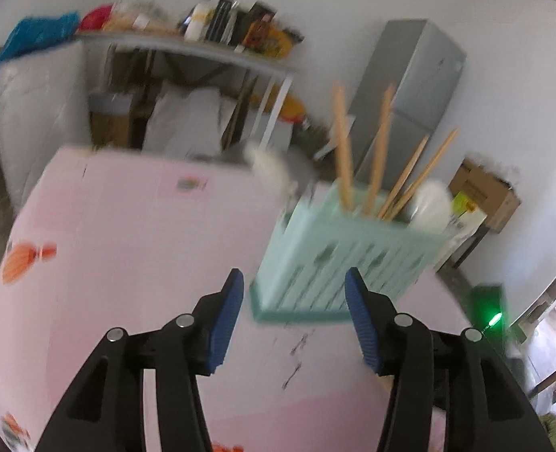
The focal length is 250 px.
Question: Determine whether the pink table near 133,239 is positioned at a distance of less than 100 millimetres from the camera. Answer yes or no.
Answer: No.

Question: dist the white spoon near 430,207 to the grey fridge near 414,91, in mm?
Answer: About 1910 millimetres.

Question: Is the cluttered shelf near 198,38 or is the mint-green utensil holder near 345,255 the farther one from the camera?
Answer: The cluttered shelf sits farther back.

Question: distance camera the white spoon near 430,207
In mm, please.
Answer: The white spoon near 430,207 sits about 224 millimetres away.

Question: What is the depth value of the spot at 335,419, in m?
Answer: It's about 0.170 metres away.

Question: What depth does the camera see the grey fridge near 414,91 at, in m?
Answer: Looks like 1.529 metres.

